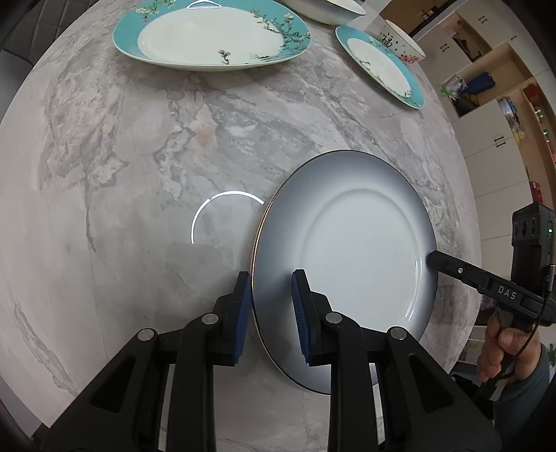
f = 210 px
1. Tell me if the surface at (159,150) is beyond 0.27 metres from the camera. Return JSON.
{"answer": false}
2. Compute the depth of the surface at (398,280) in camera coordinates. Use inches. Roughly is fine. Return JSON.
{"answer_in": 6}
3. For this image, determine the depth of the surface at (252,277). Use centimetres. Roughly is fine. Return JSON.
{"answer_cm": 11}
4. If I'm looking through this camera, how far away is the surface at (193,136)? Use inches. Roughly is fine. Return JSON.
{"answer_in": 5}
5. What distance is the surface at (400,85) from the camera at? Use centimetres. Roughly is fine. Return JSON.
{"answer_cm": 26}
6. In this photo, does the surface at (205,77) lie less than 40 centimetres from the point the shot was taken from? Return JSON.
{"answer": true}
